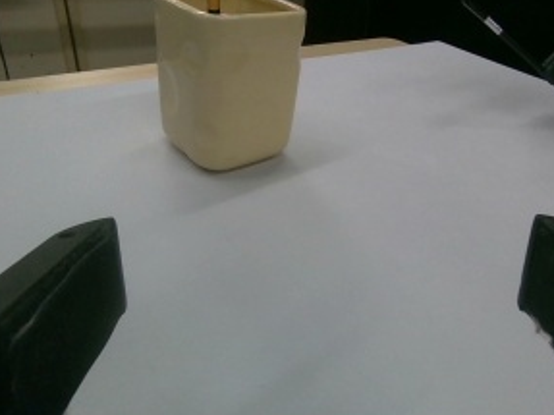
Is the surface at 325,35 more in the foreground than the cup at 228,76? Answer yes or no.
no
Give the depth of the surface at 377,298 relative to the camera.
around 8.9 in
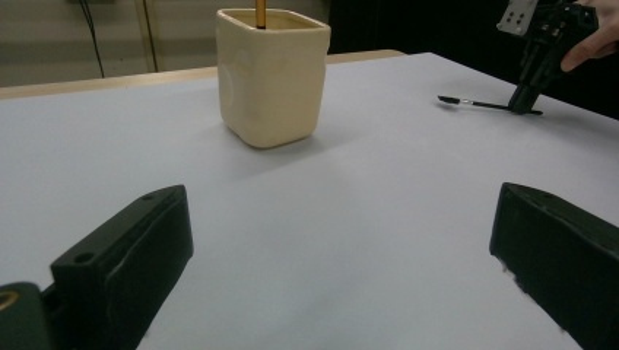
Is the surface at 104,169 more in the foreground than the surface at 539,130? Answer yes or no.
yes
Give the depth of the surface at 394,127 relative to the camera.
around 15.0 in
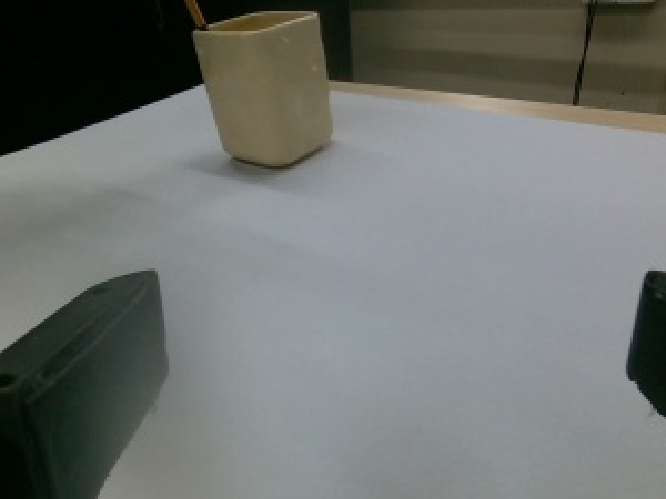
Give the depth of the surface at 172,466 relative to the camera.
around 7.4 in
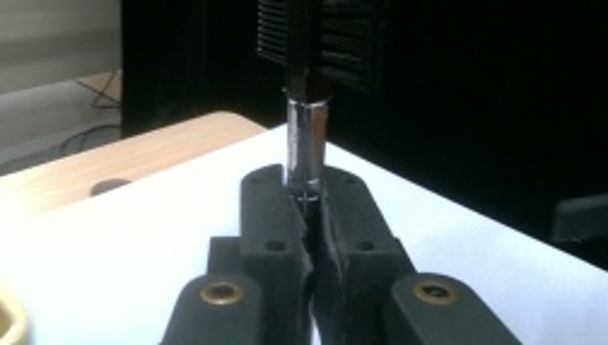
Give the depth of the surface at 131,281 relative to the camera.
around 14.3 in
